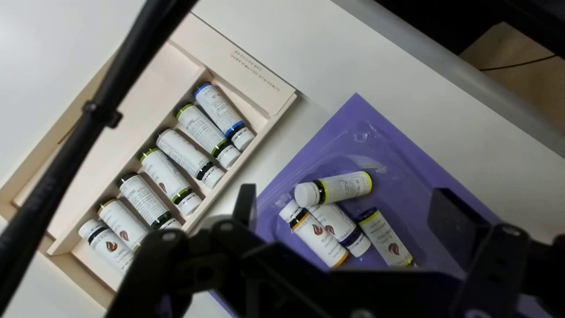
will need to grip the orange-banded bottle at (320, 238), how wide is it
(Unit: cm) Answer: 2.3 cm.
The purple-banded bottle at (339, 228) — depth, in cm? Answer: 31.1 cm.
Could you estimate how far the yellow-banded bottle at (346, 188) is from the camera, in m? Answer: 0.303 m.
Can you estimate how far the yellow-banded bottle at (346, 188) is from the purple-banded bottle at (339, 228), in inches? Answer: 1.6 in.
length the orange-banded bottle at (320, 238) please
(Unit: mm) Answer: 76 mm.
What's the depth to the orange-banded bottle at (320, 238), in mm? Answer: 310 mm.
